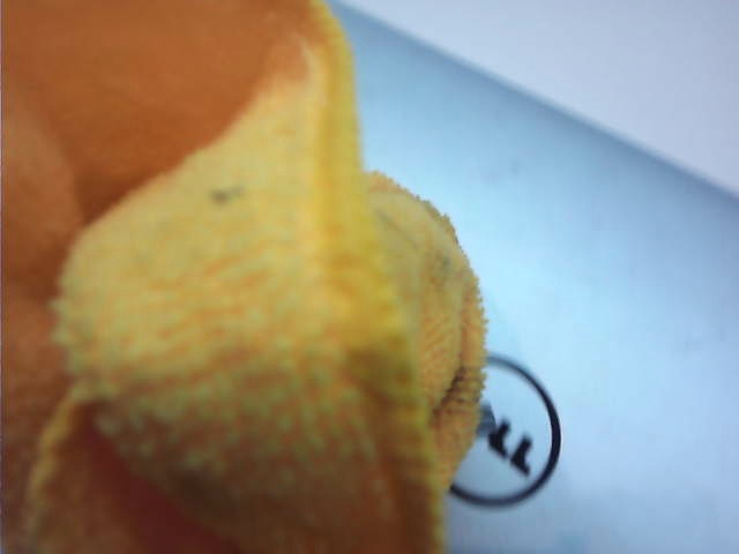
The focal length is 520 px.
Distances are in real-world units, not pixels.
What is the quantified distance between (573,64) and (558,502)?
0.183 m

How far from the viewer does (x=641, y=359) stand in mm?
154

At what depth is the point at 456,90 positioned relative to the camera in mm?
204

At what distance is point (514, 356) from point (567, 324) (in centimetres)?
1.9

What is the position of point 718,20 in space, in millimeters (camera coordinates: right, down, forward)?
(154, -115, 235)

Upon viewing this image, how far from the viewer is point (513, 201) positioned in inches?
7.12

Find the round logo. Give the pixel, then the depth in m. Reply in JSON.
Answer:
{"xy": [508, 433], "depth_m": 0.149}

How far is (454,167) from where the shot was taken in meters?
0.189

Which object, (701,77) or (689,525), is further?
(701,77)

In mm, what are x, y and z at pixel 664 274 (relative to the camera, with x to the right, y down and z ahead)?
(90, 0, 165)

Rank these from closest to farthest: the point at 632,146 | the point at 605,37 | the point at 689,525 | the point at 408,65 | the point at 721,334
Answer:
the point at 689,525, the point at 721,334, the point at 632,146, the point at 408,65, the point at 605,37

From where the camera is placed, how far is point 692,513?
137 millimetres

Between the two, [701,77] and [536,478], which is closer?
[536,478]

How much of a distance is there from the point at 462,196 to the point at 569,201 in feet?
0.118

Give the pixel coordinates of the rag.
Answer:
(230, 323)

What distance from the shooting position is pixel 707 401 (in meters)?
0.148

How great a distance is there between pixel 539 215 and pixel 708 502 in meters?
0.095

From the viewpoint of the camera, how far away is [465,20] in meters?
0.249

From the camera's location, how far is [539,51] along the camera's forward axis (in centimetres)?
23.7
